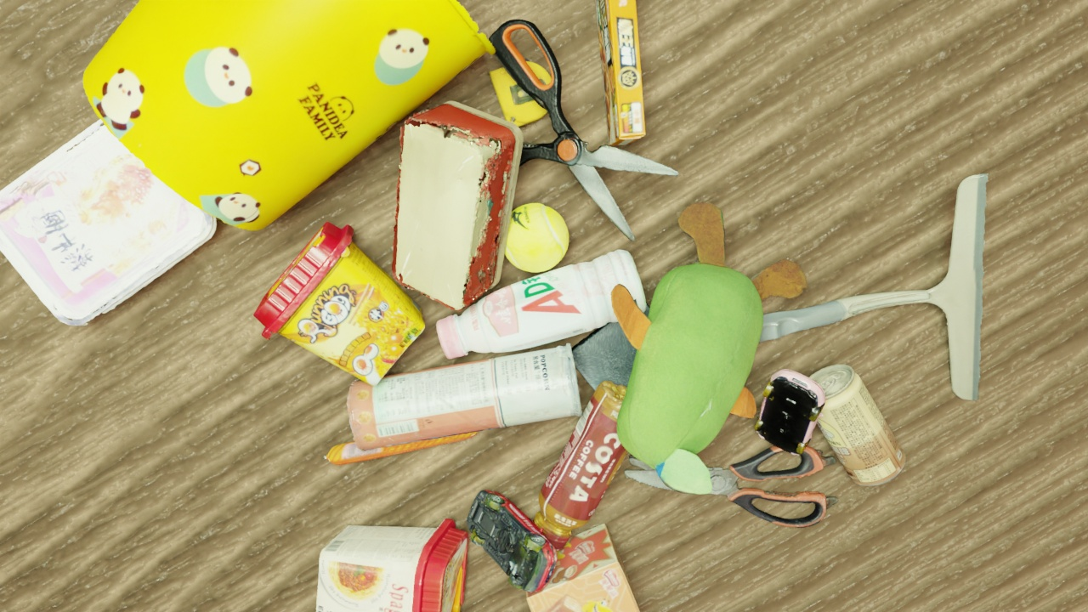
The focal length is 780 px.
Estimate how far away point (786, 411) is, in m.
0.734
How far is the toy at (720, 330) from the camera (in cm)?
70.7
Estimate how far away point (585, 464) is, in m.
0.741
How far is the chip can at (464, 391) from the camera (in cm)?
74.7
